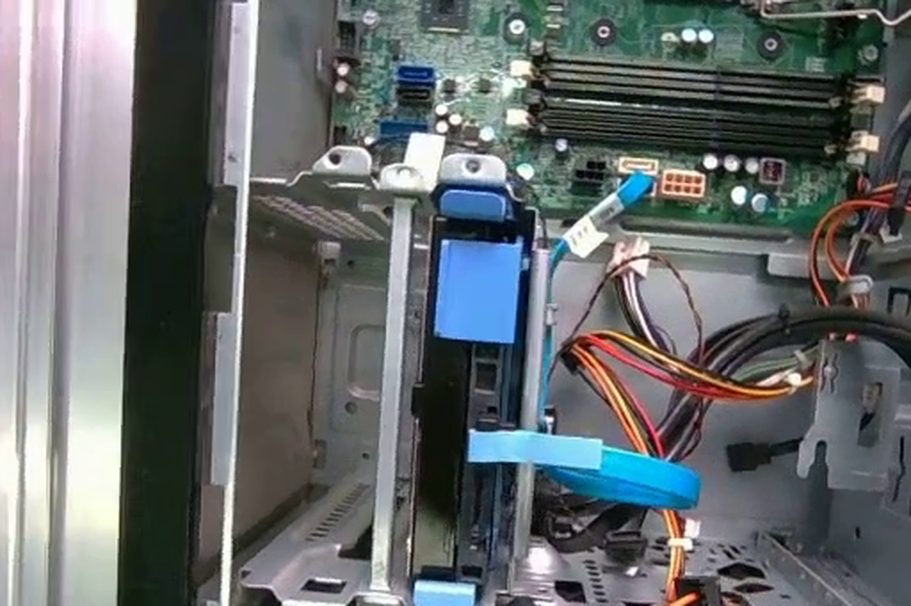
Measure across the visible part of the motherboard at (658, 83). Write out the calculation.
Physical span ≈ 23.8 cm
Edges: (333, 76), (881, 89)
Apparent span = sqrt((881 - 333)^2 + (89 - 76)^2) = 548 px
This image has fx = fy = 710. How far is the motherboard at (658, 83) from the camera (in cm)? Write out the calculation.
Depth = focal length * physical span / apparent span = 710 * 23.8 / 548 = 30.8 cm
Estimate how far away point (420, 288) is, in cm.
19.9
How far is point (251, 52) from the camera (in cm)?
17.3
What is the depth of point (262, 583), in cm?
19.5
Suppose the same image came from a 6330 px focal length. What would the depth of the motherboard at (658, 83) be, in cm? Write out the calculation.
Depth = focal length * physical span / apparent span = 6330 * 23.8 / 548 = 274.9 cm
